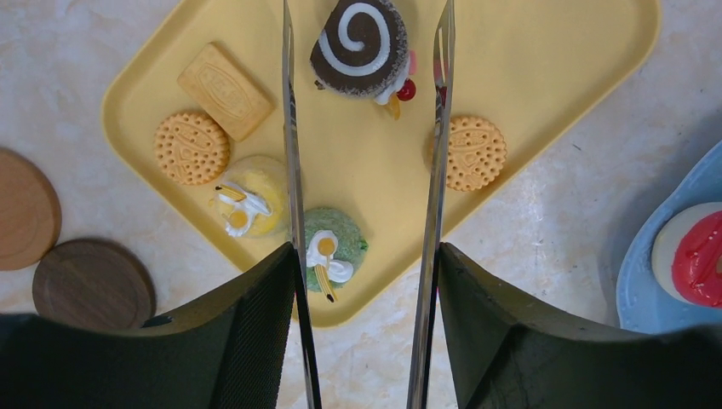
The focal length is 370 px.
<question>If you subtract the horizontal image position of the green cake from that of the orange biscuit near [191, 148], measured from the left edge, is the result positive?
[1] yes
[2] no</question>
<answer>[2] no</answer>
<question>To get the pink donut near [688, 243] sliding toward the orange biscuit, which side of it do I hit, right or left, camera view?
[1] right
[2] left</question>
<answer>[1] right</answer>
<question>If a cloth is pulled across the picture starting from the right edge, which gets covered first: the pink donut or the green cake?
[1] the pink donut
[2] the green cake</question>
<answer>[1] the pink donut</answer>
